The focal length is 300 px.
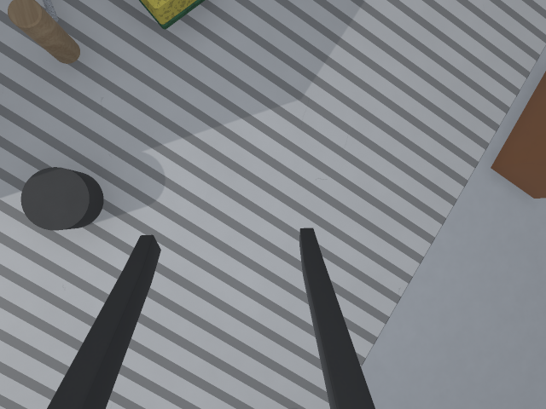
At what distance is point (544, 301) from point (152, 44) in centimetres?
161.3

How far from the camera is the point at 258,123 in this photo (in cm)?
26.8

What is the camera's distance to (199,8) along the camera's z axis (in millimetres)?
264

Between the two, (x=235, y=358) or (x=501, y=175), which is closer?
(x=235, y=358)

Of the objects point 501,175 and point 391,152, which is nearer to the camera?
point 391,152

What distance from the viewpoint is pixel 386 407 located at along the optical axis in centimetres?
111.1

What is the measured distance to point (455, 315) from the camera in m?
1.151

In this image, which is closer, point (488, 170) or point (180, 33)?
point (180, 33)

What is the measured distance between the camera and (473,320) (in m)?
1.159

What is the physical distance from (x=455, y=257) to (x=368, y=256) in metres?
1.091

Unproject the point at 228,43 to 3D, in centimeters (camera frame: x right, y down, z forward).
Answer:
(-4.0, -14.4, 26.7)

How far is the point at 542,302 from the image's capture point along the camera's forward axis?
1195 millimetres

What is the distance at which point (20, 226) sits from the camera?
0.244 meters

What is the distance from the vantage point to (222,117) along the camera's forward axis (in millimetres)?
264

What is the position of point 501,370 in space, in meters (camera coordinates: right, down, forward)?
(0.898, 0.653, 1.168)

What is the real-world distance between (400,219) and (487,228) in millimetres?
1156

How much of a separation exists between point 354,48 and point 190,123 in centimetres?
16.9
